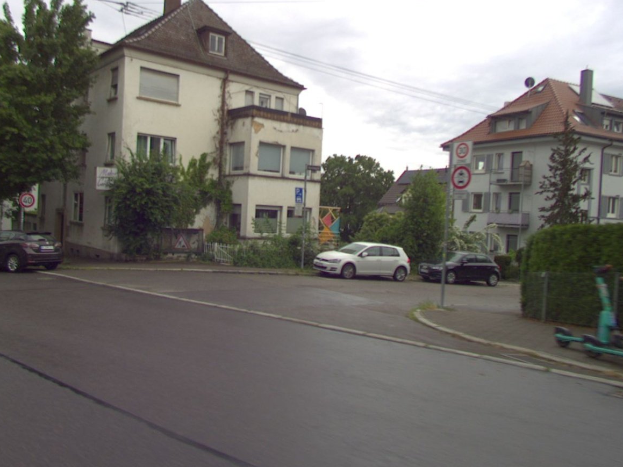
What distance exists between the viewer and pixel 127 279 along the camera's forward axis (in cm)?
1594

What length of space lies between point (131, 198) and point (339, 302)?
11.2 m

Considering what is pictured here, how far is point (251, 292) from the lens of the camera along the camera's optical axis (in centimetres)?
1475

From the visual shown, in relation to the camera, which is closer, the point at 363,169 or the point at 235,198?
the point at 235,198

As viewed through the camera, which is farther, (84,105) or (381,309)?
(84,105)

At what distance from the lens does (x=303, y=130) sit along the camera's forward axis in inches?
1077

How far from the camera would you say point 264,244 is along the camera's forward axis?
79.6 ft

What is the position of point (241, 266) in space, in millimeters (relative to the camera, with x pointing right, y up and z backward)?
(-3010, -1349, -22502)

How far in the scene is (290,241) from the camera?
23.9 meters

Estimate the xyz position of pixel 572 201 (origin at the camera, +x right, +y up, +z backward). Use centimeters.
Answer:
(1613, 197, -3543)

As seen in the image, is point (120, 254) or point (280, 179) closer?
point (120, 254)

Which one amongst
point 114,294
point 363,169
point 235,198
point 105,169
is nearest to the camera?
point 114,294

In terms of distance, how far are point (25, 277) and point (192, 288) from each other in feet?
19.5

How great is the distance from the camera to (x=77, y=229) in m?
26.7

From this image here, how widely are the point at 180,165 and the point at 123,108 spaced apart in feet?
12.2

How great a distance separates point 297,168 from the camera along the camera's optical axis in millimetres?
27616

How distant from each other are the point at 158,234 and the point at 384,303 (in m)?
11.0

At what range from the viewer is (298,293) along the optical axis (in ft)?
51.3

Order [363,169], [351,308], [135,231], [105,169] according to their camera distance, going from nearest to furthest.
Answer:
[351,308] < [135,231] < [105,169] < [363,169]

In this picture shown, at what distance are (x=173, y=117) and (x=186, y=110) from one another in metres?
0.80

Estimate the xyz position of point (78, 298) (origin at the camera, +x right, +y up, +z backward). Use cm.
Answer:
(-522, -142, -1157)

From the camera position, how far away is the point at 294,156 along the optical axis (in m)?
27.4

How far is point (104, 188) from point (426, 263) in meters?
14.6
